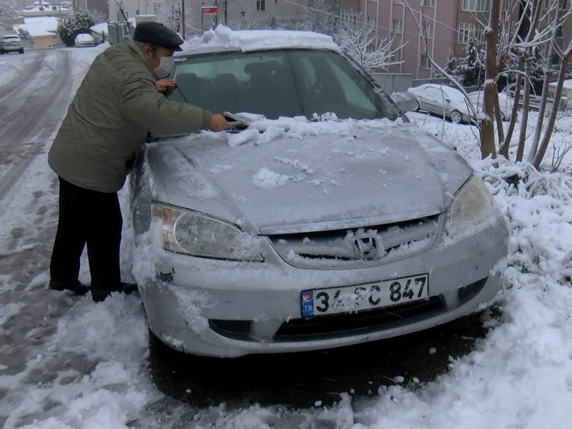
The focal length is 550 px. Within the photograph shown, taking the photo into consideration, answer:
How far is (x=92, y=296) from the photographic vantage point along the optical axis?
3478mm

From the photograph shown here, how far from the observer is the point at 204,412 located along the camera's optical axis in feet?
8.05

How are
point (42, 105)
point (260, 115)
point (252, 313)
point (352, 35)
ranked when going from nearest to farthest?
1. point (252, 313)
2. point (260, 115)
3. point (42, 105)
4. point (352, 35)

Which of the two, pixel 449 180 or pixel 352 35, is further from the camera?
pixel 352 35

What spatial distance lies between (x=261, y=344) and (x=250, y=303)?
0.67ft

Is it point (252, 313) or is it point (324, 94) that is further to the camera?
point (324, 94)

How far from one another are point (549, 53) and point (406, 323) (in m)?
4.16

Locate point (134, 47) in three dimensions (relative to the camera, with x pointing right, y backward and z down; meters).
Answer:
(-0.83, -3.10, -0.91)

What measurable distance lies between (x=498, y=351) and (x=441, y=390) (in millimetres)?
404

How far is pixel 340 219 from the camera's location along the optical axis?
238 centimetres

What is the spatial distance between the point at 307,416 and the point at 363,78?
2408 millimetres

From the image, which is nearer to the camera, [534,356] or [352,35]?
[534,356]

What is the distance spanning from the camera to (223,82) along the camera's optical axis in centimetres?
367

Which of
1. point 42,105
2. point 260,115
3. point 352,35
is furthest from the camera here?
point 352,35

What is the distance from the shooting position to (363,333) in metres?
2.42

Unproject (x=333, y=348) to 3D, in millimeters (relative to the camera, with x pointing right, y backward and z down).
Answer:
(241, -2820, 686)

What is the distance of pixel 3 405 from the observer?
258cm

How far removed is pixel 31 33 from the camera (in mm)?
79057

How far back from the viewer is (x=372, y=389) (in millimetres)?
2532

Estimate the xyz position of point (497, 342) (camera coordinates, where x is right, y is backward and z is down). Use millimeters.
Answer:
(1055, -2705, 638)

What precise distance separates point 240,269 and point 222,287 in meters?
0.10

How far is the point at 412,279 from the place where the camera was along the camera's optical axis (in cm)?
238

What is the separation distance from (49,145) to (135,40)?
19.6ft
